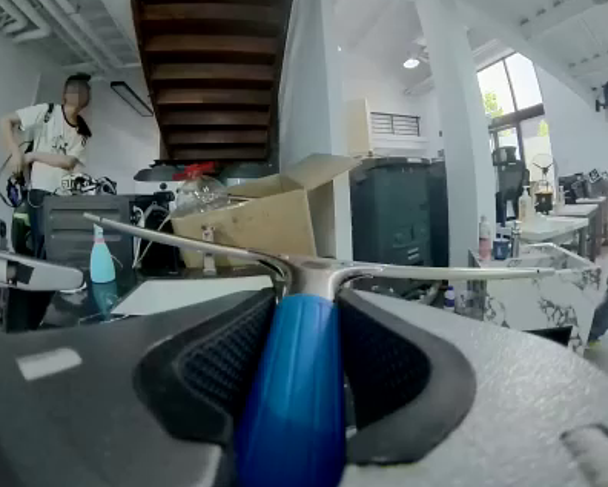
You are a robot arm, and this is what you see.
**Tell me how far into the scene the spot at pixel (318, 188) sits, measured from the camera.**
5 feet

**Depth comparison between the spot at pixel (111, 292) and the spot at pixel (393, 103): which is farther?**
the spot at pixel (393, 103)

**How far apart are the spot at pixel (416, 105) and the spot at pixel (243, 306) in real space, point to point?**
24 feet

